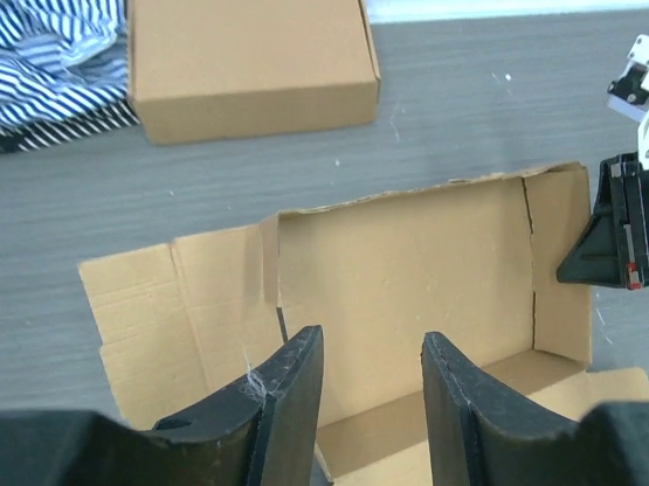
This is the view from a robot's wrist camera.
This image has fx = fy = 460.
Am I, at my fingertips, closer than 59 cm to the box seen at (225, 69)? Yes.
